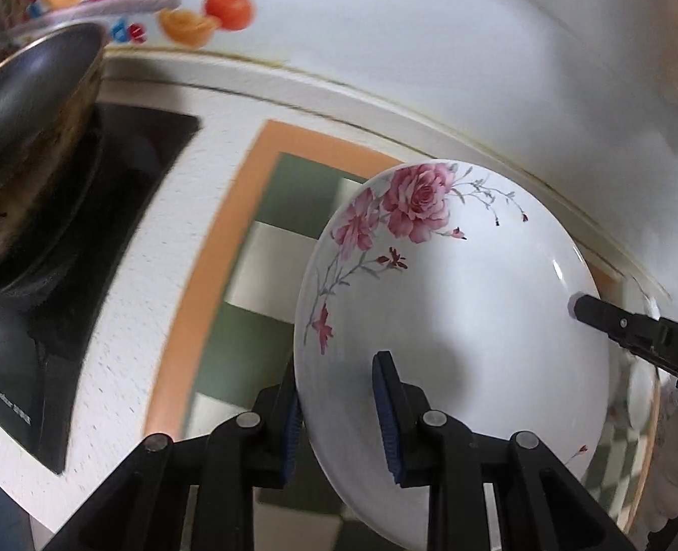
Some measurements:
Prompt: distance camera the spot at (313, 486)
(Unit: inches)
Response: 8.7

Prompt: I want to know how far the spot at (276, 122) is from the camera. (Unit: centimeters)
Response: 32.8

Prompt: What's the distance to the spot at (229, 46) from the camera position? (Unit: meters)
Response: 0.301

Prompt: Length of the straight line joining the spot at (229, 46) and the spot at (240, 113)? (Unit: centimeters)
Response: 10.9

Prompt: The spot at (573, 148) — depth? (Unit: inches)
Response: 12.2

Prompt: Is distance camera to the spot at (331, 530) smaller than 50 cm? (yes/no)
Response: Yes.

